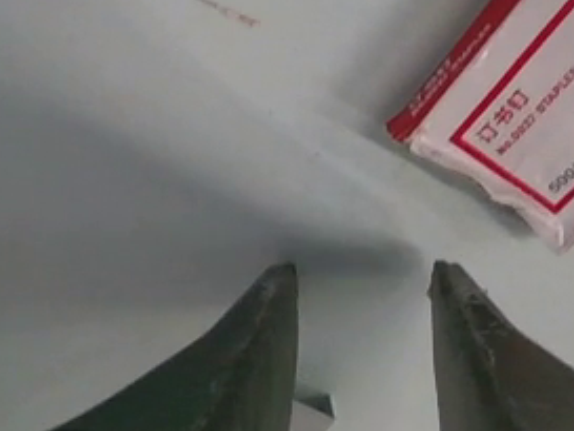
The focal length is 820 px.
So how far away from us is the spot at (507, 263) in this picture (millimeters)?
155
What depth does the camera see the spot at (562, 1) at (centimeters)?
12.1
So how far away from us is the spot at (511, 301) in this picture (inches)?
6.3
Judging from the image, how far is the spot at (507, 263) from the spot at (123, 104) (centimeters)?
7.6
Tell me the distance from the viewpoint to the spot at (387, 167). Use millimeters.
144
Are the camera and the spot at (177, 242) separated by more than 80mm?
yes
